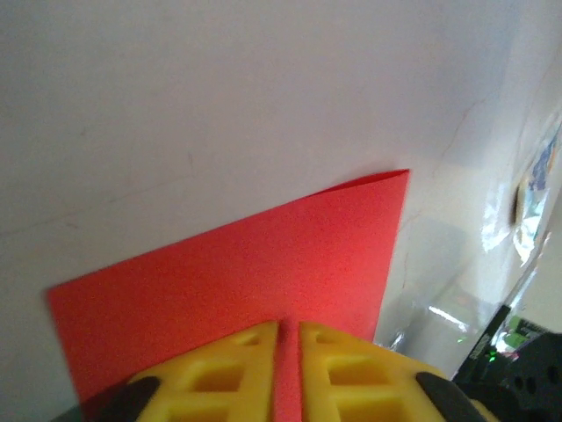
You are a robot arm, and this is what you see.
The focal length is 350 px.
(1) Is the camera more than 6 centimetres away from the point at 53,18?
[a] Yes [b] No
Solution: [b] No
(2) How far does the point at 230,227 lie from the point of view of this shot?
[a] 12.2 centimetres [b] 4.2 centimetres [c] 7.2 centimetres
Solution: [c] 7.2 centimetres
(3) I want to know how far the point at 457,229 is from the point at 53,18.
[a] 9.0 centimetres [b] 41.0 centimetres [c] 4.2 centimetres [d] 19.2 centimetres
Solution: [d] 19.2 centimetres
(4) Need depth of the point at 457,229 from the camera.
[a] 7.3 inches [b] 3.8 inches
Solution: [a] 7.3 inches
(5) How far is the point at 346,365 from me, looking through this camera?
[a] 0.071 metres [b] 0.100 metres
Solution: [a] 0.071 metres
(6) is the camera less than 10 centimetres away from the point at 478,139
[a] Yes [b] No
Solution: [b] No
